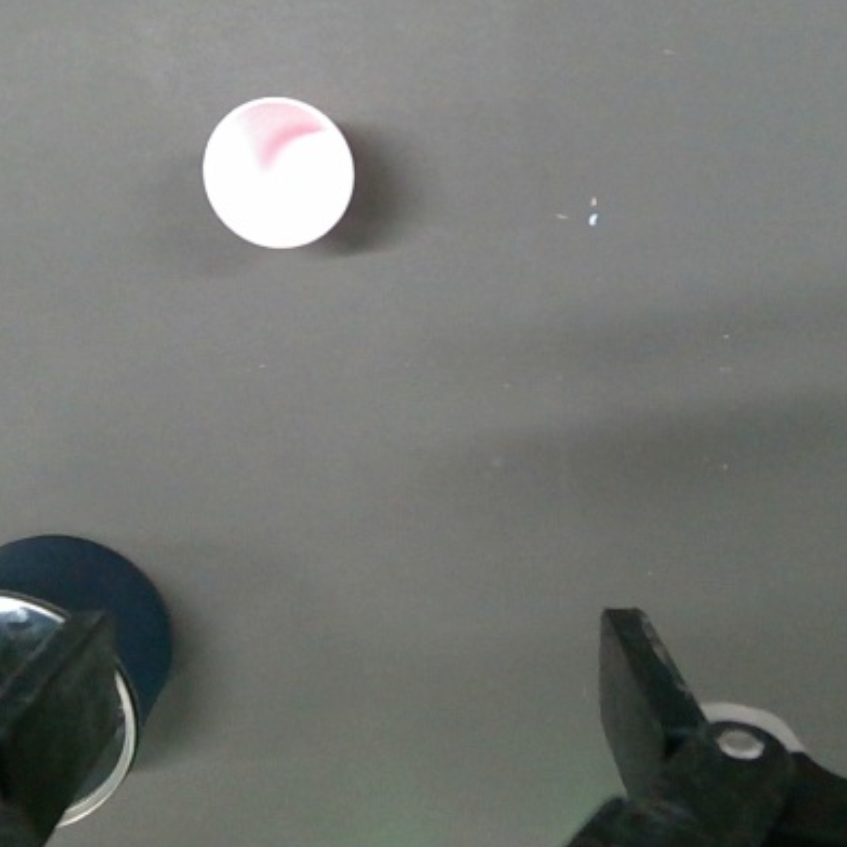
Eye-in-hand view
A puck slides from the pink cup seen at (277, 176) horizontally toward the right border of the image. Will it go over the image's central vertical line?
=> Yes.
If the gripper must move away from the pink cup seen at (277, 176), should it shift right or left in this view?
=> Right.
